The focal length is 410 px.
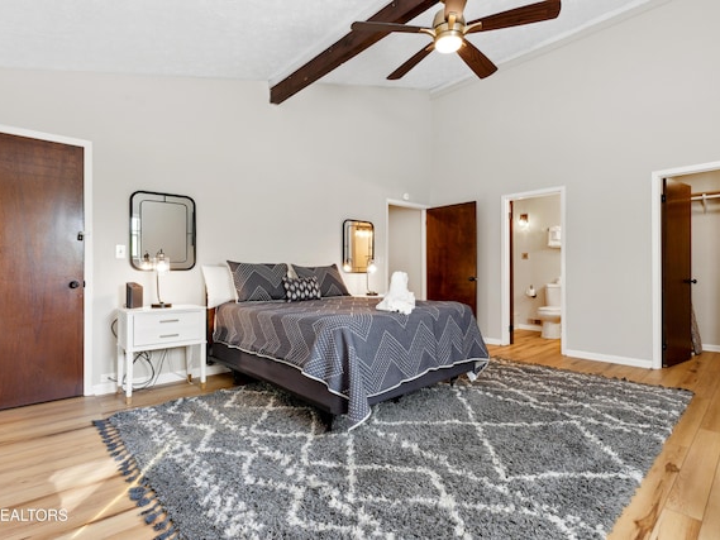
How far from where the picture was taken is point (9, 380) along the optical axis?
2.84m

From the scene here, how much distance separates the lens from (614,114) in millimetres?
4208

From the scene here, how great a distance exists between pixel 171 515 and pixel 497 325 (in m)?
4.41

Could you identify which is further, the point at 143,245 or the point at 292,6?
the point at 143,245

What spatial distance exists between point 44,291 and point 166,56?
6.50 ft

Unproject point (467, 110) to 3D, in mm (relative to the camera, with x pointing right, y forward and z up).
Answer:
(1443, 5480, 2141)

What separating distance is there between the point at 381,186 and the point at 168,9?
3.19 meters

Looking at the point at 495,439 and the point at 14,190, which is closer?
the point at 495,439

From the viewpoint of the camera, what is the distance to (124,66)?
3149 millimetres

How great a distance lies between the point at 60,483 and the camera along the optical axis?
1853 mm

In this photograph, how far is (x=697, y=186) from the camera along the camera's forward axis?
4.83 meters

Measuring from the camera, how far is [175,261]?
11.7ft

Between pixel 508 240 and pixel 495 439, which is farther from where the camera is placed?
pixel 508 240

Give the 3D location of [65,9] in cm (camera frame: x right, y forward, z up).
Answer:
(-167, 230, 148)

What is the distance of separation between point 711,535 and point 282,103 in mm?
4441

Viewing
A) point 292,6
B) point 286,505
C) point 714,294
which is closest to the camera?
point 286,505

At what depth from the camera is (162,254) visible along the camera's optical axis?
3.43 meters

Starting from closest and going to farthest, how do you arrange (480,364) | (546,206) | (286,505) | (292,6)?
(286,505), (292,6), (480,364), (546,206)

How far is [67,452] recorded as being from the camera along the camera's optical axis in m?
2.18

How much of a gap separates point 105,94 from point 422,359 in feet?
10.4

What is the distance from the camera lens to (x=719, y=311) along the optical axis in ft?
15.4

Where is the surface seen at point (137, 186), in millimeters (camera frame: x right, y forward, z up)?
(-1849, 3374, 693)

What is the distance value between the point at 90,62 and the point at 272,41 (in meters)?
1.34
